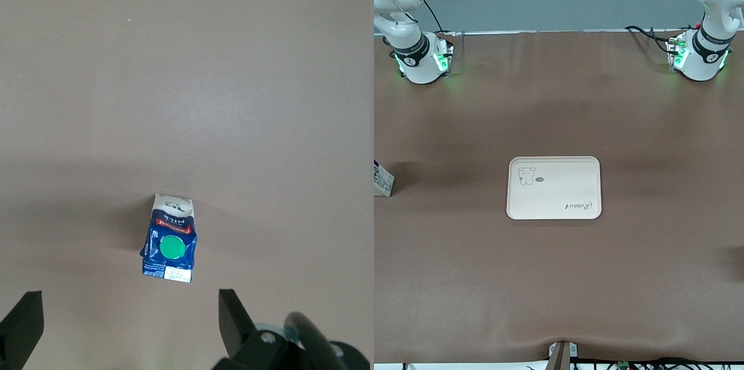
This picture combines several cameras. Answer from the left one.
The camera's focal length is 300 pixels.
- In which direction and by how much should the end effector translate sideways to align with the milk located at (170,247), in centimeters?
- 4.0 cm to the right
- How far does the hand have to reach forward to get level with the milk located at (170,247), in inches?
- 9.7 in
